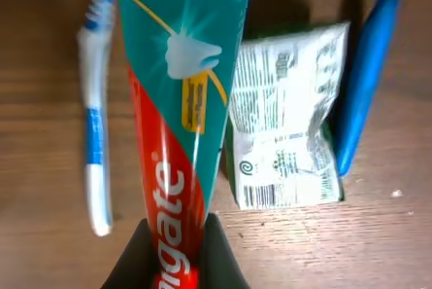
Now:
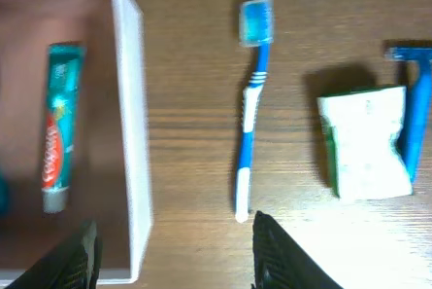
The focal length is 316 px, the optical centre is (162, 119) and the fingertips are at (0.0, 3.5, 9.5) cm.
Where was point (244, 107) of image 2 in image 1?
[82, 65]
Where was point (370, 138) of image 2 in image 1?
[284, 117]
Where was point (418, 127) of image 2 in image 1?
[365, 92]
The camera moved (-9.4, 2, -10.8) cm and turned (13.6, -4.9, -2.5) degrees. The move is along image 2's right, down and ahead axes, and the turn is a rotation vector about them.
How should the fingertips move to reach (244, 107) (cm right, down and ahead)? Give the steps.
In image 1: (82, 65)
Lens distortion: small
Corrected for the turn = (82, 65) rotated by (-13.6, 4.9, 2.5) degrees = (112, 138)
Disparity in x = 112 - 244 = -132 px
Pixels from centre = 112 - 162 = -50 px
Depth = (focal length · move right - pixels from centre · move ahead) / disparity = (316 · (-9.4) - (-50) · (-10.8)) / (-132) = (-2970.4 - 540) / (-132) = -3510.4 / (-132) = 26.6 cm
Right of the camera = (x - centre x) · depth / focal length = (244 - 162) · 26.6 / 316 = 6.9 cm
Down from the camera = (y - centre y) · depth / focal length = (107 - 119) · 26.6 / 316 = -1.0 cm
Offset = (right, down, depth) - fingertips = (6.9, -1.0, 26.6) - (0.0, 3.5, 9.5) = (6.9, -4.5, 17.1) cm
Would closing now pinch that exact spot? no
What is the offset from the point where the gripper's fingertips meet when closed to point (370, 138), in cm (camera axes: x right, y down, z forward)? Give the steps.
In image 1: (284, 117)
Lens distortion: small
Corrected for the turn = (284, 117) rotated by (-13.6, 4.9, 2.5) degrees = (319, 201)
Disparity in y = 201 - 138 = 63 px
Pixels from centre = 201 - 119 = 82 px
Depth = (focal length · move down - pixels from centre · move ahead) / disparity = (316 · 2 - 82 · (-10.8)) / 63 = (632 - (-885.6)) / 63 = 1517.6 / 63 = 24.1 cm
Right of the camera ≈ 16.1 cm
Down from the camera ≈ 1.4 cm
Offset = (right, down, depth) - fingertips = (16.1, 1.4, 24.1) - (0.0, 3.5, 9.5) = (16.1, -2.1, 14.6) cm
Would closing now pinch that exact spot? no
